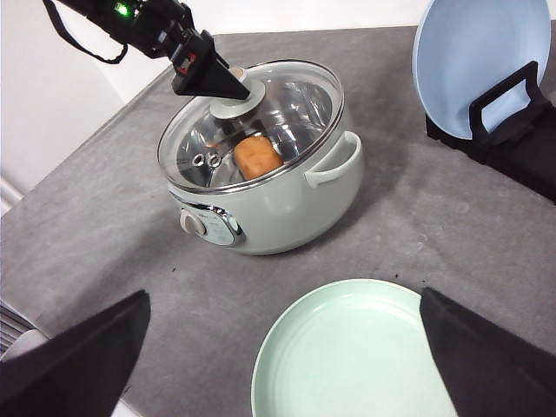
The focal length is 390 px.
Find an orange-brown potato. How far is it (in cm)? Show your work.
Position in the image: (255, 156)
Edge pixels: (237, 165), (272, 148)
Size in pixels = sqrt((272 - 237)**2 + (165 - 148)**2) = 39 px
True size ~ 5.1 cm
Depth = focal length * true size / size in pixels = 390 * 5.1 / 39 = 51.0 cm
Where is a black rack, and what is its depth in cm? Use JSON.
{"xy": [519, 148], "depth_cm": 47.9}
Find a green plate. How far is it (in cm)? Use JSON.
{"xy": [344, 354], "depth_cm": 38.8}
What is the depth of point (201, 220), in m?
0.449
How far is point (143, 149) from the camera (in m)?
0.785
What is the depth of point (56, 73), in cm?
137.4
